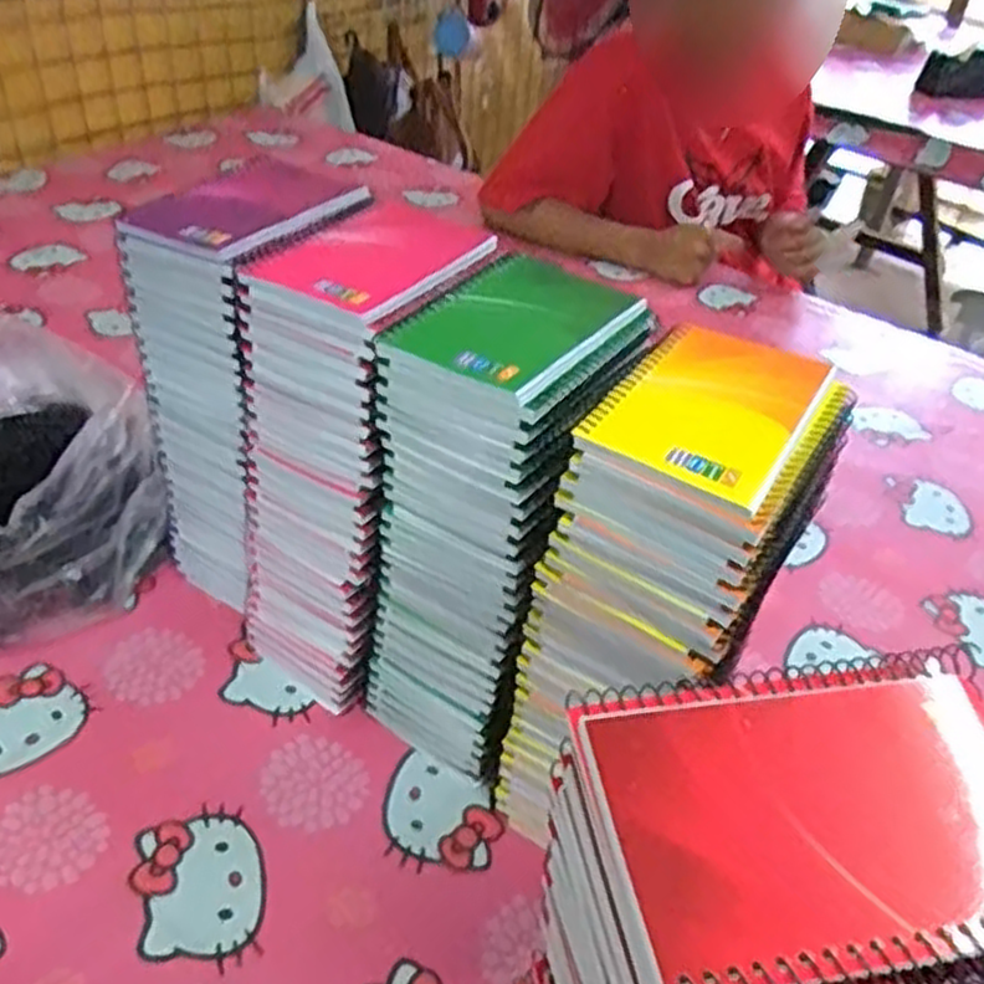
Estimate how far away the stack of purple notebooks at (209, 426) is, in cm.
61.9
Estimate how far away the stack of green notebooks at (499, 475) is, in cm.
54.9
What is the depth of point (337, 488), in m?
0.533
